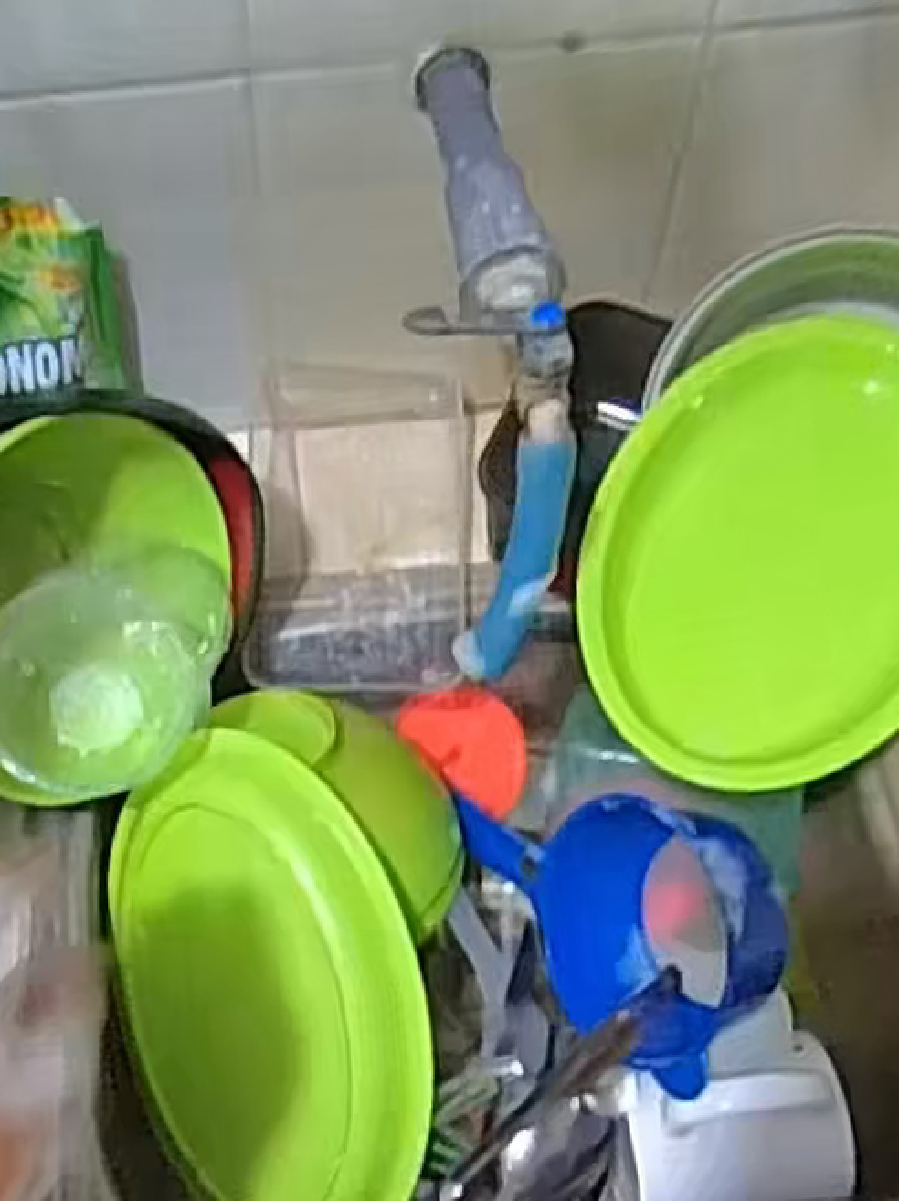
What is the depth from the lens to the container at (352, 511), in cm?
70.7
